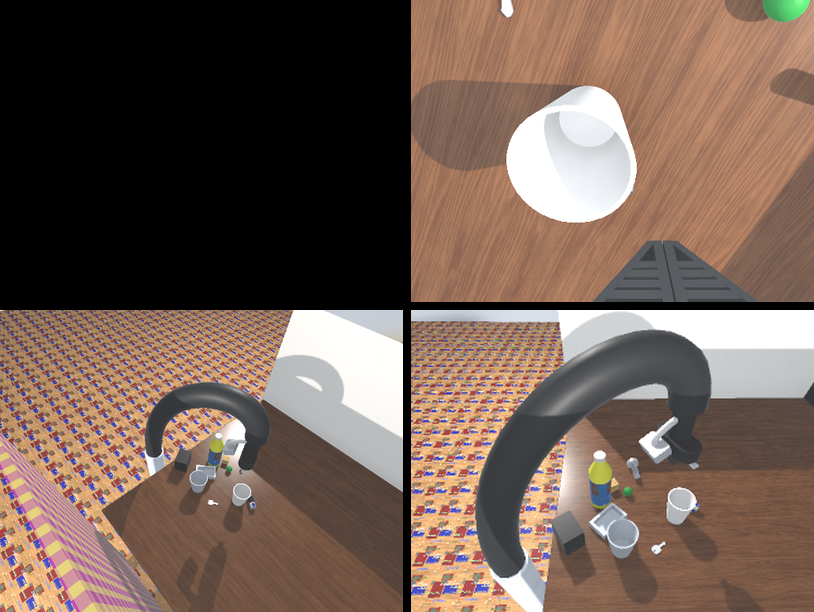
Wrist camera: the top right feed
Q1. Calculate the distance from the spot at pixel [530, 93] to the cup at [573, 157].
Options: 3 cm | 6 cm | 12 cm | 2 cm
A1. 6 cm

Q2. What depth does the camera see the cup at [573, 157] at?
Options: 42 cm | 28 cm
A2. 28 cm

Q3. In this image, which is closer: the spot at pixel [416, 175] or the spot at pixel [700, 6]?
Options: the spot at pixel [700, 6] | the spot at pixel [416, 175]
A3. the spot at pixel [700, 6]

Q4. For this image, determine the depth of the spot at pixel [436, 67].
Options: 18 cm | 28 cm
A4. 28 cm

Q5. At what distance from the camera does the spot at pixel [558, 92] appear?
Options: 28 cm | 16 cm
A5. 28 cm

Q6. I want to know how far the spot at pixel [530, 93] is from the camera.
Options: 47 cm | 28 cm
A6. 28 cm

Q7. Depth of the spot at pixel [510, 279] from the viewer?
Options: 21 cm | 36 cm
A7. 36 cm

